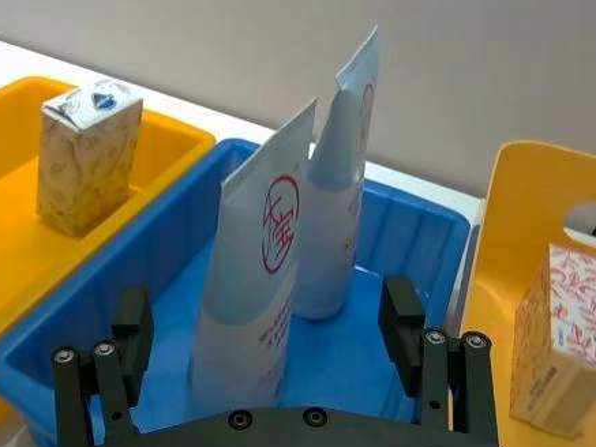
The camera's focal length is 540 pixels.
[INFO] larger camera distance pixel (x=458, y=130) or pixel (x=153, y=145): Pixel (x=458, y=130)
[INFO] pixel (x=572, y=86) z distance from camera: 17.1 inches
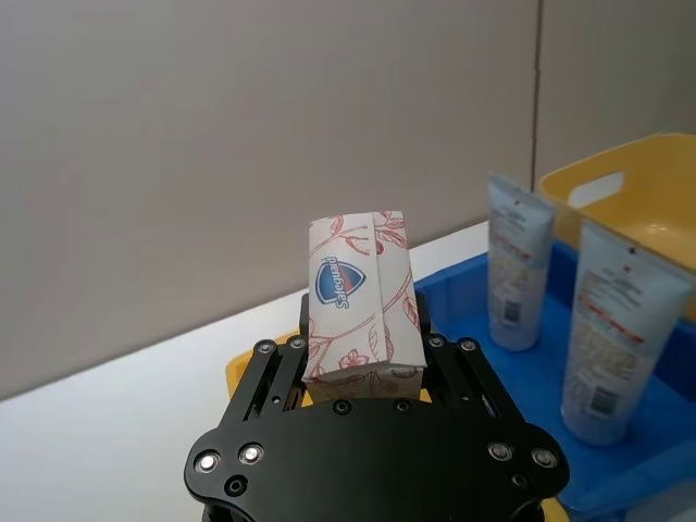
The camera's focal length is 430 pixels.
[INFO] larger camera distance pixel (x=371, y=239) or pixel (x=298, y=123): Pixel (x=298, y=123)
[INFO] pixel (x=641, y=364) z distance from camera: 11.2 inches
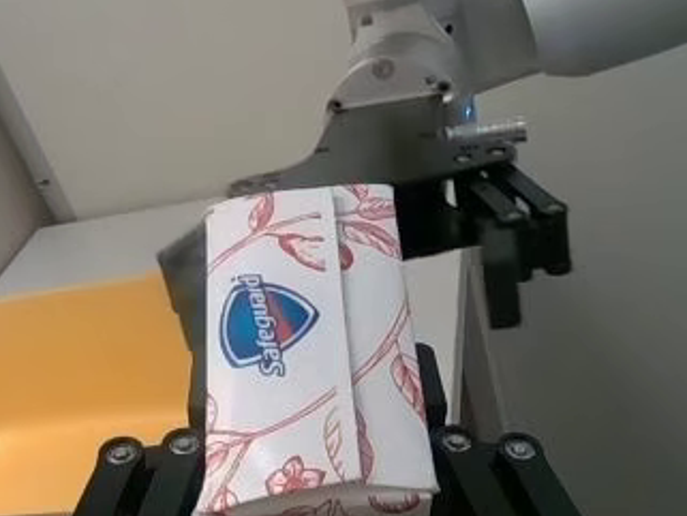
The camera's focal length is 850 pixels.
[INFO] larger camera distance pixel (x=414, y=48) or pixel (x=311, y=35): Pixel (x=311, y=35)
[INFO] pixel (x=264, y=390) z distance from camera: 5.7 inches
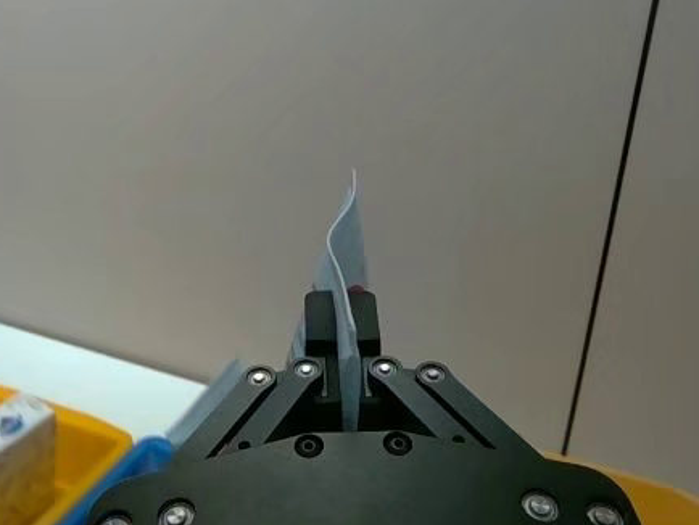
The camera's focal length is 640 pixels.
[INFO] larger camera distance pixel (x=532, y=301) or pixel (x=152, y=347): Pixel (x=152, y=347)
[INFO] pixel (x=15, y=231) z distance from camera: 25.0 inches
